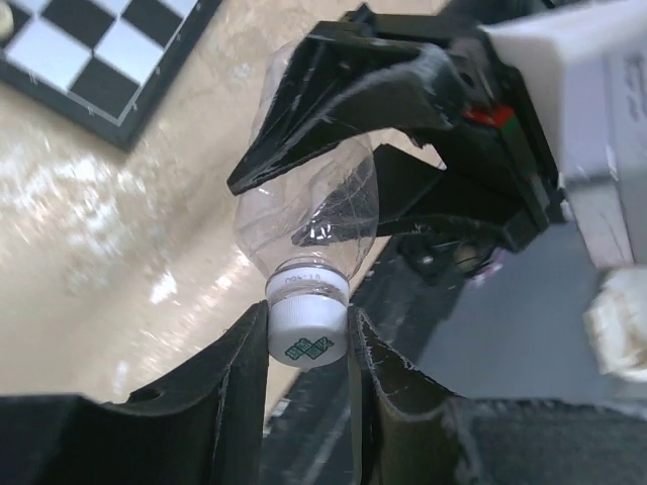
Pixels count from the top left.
Question: Relative to my fingertips, how far to the side is the chessboard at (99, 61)? Tell me briefly.
Answer: Just about 152 mm left.

Question: Determine whether the bottle is within 20 mm of the end-effector fingertips.
Answer: no

Question: Can you tell me the distance from the gripper's fingers to the white cap at (306, 327)? Tell me briefly.
Answer: 21 mm in a straight line.

Question: Along the approach direction, how far is the chessboard past the fingertips? Tell me briefly.
Answer: 199 mm or so.

